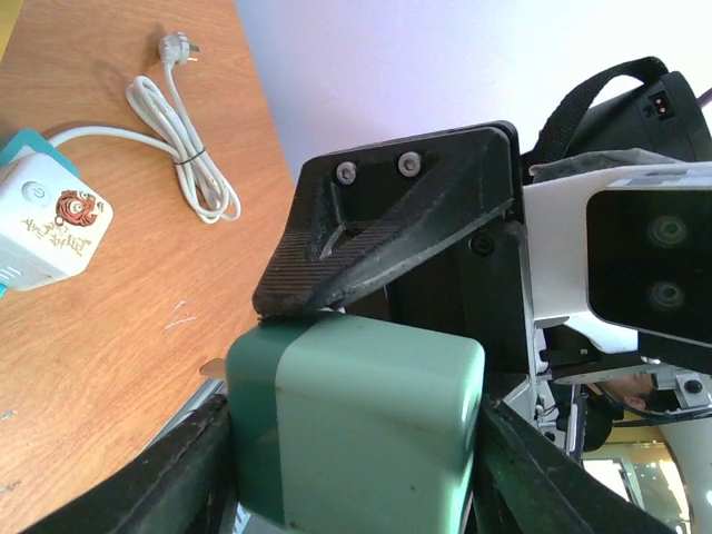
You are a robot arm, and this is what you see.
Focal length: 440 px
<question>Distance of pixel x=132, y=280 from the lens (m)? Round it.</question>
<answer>0.40</answer>
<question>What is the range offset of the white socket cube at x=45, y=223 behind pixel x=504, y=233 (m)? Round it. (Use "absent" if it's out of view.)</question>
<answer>0.10</answer>
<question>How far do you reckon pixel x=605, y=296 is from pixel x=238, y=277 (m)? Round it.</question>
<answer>0.48</answer>
